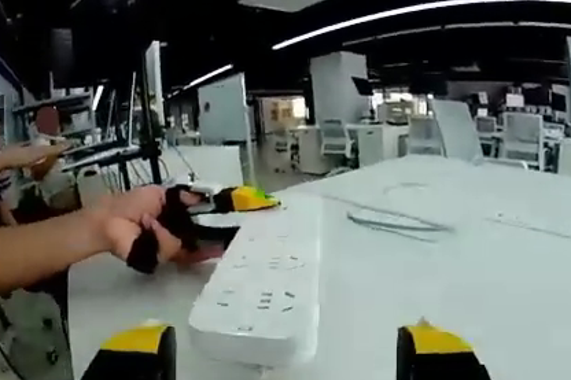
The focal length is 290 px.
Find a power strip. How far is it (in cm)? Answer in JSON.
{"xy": [260, 288], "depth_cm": 17.5}
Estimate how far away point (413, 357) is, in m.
0.080
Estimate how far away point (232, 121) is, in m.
2.490
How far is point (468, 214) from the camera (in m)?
0.437
